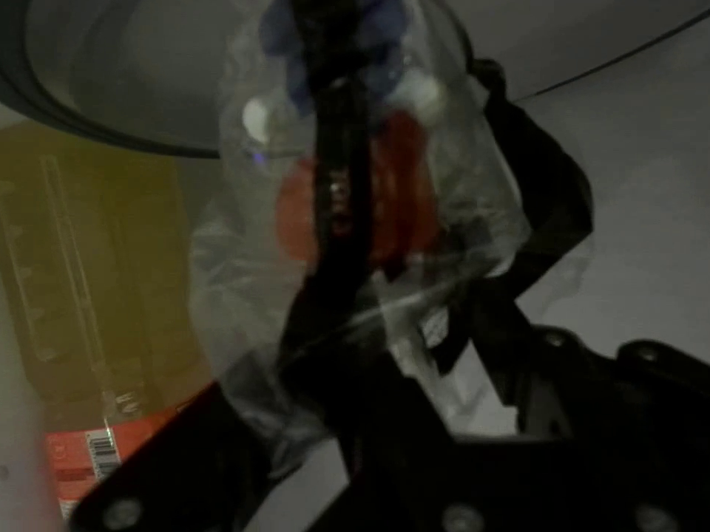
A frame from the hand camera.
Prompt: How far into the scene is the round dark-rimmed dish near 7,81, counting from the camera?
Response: 0.157 m

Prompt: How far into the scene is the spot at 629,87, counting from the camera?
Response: 0.290 m

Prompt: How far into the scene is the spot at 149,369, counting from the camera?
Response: 0.259 m

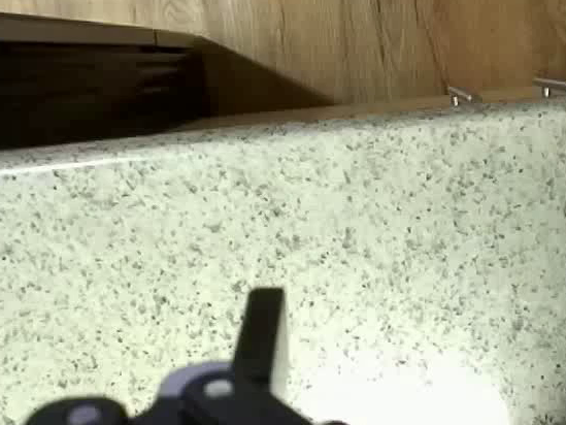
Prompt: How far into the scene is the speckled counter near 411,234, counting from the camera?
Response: 0.454 m

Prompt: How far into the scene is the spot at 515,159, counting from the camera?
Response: 0.436 m

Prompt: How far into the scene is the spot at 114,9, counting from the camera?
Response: 1.342 m

